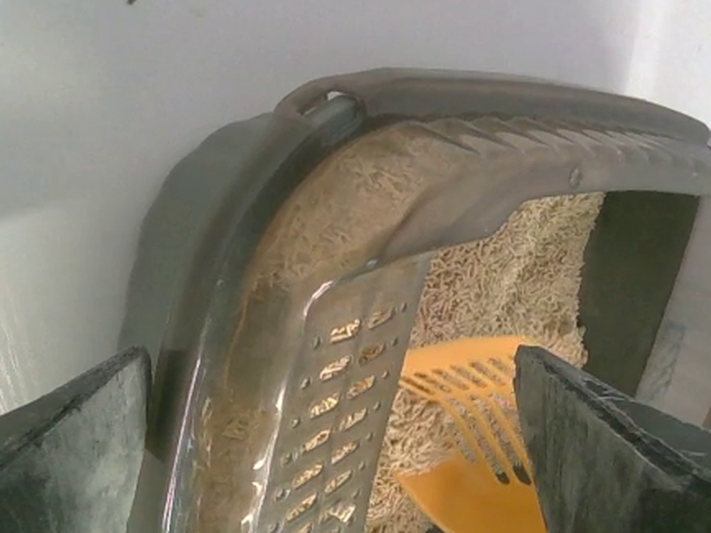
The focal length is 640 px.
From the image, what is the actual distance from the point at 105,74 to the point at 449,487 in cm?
22.5

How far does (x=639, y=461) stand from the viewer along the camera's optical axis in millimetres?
88

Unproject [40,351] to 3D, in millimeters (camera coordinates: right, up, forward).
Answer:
(-88, -24, 175)

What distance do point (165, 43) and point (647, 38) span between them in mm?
332

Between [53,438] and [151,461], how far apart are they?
1.86 inches

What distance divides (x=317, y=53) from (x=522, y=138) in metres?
0.078

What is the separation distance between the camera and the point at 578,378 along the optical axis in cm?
12.1

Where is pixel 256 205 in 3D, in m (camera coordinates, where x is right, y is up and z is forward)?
(-0.021, 0.013, 0.136)

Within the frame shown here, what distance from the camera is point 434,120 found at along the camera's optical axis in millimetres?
168

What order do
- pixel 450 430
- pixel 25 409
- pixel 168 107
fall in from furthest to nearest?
pixel 450 430
pixel 168 107
pixel 25 409

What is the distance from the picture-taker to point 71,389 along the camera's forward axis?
11.4 centimetres

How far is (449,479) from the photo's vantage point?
0.962 feet

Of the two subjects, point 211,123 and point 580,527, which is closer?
point 580,527

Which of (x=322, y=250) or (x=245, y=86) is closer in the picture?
(x=322, y=250)

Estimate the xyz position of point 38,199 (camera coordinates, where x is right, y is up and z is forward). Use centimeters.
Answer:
(-8.1, 1.7, 16.2)

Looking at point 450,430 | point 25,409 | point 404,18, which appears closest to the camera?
point 25,409

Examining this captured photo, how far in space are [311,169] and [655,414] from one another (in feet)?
0.275

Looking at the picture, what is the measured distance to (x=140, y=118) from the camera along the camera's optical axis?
17.5 cm

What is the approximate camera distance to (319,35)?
211mm

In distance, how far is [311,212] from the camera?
0.448 feet

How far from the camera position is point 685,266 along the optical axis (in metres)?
0.349

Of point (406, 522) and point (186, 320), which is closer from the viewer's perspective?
point (186, 320)

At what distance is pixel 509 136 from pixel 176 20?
0.313 ft
